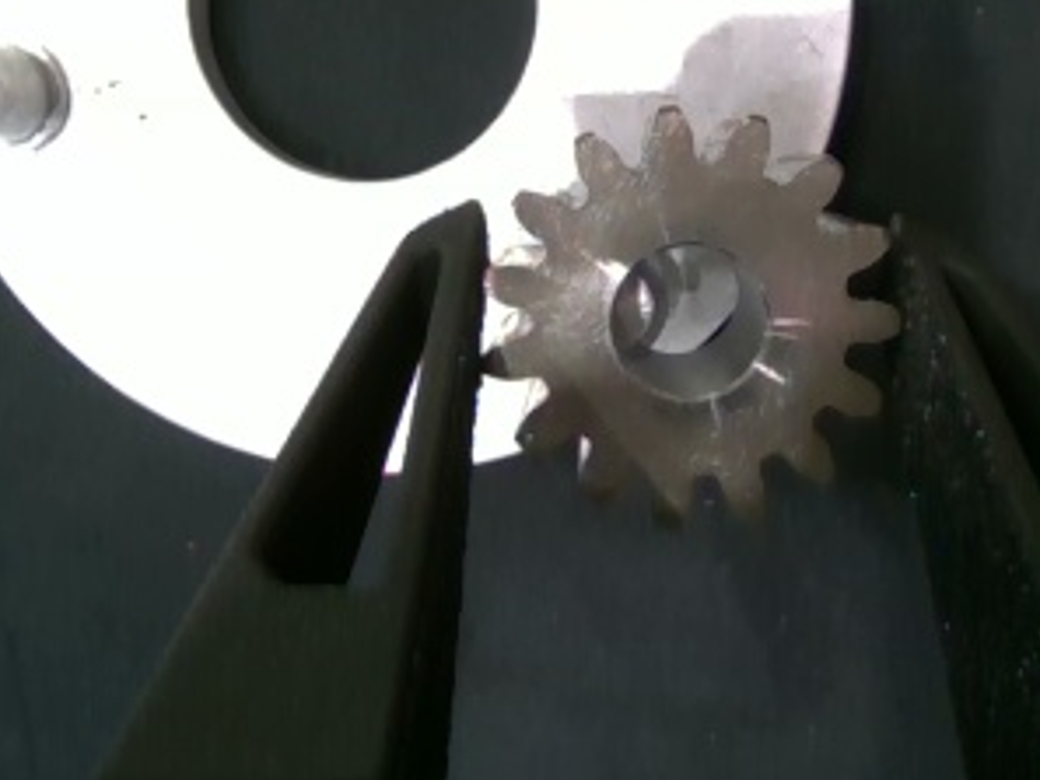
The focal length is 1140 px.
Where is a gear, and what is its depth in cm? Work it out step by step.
Pixel: (691, 327)
Edges: (517, 320), (878, 303)
Apparent size = √((878 − 517)² + (320 − 303)²) = 361 px
Real size ≈ 3.6 cm
Depth = focal length × real size ÷ apparent size = 1140 × 3.6 ÷ 361 = 11.4 cm
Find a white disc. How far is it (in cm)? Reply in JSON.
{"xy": [190, 257], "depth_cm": 16.7}
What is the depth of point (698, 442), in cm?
11.4
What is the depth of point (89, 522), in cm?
18.1
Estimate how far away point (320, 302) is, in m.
0.167
